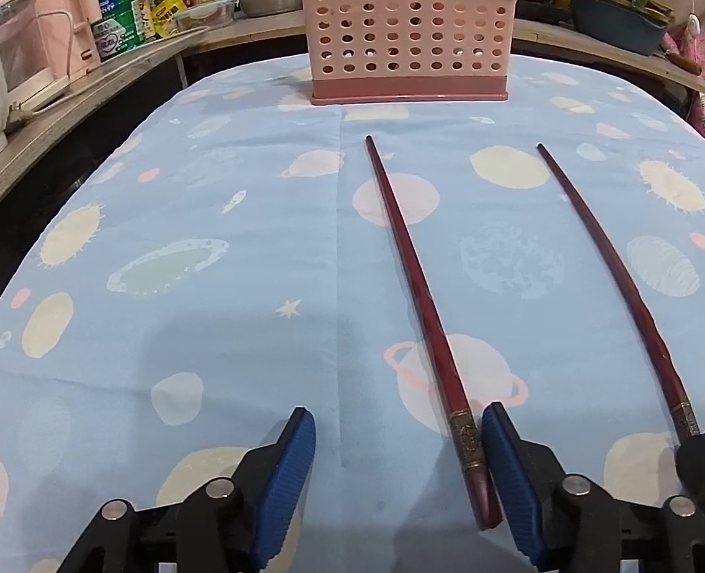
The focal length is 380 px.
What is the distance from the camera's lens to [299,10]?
2.312 ft

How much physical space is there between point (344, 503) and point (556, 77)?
49.7 cm

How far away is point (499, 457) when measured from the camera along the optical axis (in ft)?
0.304

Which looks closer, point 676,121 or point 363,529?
point 363,529

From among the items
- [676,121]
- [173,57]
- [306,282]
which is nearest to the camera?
[306,282]

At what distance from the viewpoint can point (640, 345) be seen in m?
0.126

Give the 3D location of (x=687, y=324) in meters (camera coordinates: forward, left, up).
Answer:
(0.129, -0.158, -0.015)

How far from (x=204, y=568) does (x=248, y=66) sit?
1.925 ft

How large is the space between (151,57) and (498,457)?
0.577 meters

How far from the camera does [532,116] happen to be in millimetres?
277

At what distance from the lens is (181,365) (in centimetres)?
14.5

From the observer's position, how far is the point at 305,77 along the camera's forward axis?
15.13 inches

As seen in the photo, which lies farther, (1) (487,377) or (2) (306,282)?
(2) (306,282)

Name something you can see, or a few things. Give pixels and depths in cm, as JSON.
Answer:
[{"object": "pink perforated utensil basket", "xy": [410, 30], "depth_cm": 26.4}, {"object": "blue planet-print tablecloth", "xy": [221, 309], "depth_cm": 16.3}]

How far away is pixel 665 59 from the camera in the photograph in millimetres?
570

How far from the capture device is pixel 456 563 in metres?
0.087

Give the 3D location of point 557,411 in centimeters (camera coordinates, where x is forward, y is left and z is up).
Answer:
(11.5, -7.2, -4.4)
